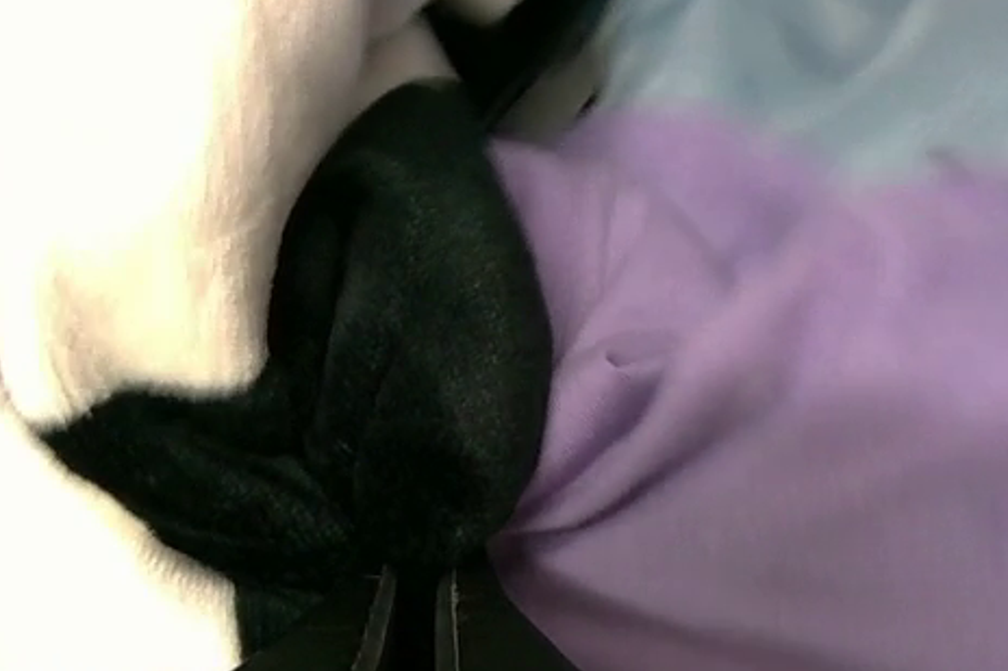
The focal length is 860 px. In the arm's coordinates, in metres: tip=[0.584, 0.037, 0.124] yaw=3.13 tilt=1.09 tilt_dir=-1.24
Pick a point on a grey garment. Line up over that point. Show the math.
Grey garment: at (980, 31)
Going straight down, the gripper lands at: (430, 540)
Error right in the picture ≈ 0.088 m
Error up in the picture ≈ 0.097 m
Picture right, in the arm's axes = (cos(yaw), sin(yaw)) = (cos(3.13), sin(3.13)) = (-1.000, 0.012)
Picture up, in the arm's axes = (-sin(yaw), cos(yaw)) = (-0.012, -1.000)
Move = error right · picture right + error up · picture up = 0.088 · (-1.000, 0.012) + 0.097 · (-0.012, -1.000) = (-0.089, -0.096) m
Goal = tip + move = (0.584, 0.037) + (-0.089, -0.096) = (0.495, -0.059) m
Length of the move = √((-0.089)² + (-0.096)²) = 0.131 m
Lined up already (within 0.02 m)? 0.131 ≥ 0.02, so no
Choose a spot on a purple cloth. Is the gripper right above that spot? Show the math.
Purple cloth: at (820, 483)
Going straight down, the gripper lands at: (430, 540)
Error right in the picture ≈ 0.059 m
Error up in the picture ≈ 0.009 m
Picture right, in the arm's axes = (cos(yaw), sin(yaw)) = (cos(3.13), sin(3.13)) = (-1.000, 0.012)
Picture up, in the arm's axes = (-sin(yaw), cos(yaw)) = (-0.012, -1.000)
Move = error right · picture right + error up · picture up = 0.059 · (-1.000, 0.012) + 0.009 · (-0.012, -1.000) = (-0.059, -0.008) m
Goal = tip + move = (0.584, 0.037) + (-0.059, -0.008) = (0.525, 0.029) m
Length of the move = √((-0.059)² + (-0.008)²) = 0.060 m
Lined up (within 0.02 m)? 0.060 ≥ 0.02, so no
